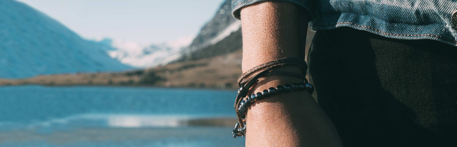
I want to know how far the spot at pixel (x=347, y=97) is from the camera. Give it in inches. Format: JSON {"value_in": 21.8}
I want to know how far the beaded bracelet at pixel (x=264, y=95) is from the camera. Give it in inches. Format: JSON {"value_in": 19.4}
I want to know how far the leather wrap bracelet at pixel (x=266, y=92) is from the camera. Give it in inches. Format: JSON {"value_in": 19.3}
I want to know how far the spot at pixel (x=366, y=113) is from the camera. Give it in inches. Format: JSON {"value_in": 21.3}
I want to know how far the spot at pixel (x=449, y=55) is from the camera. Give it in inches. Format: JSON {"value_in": 20.5}
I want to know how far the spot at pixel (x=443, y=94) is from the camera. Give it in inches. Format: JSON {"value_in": 20.5}
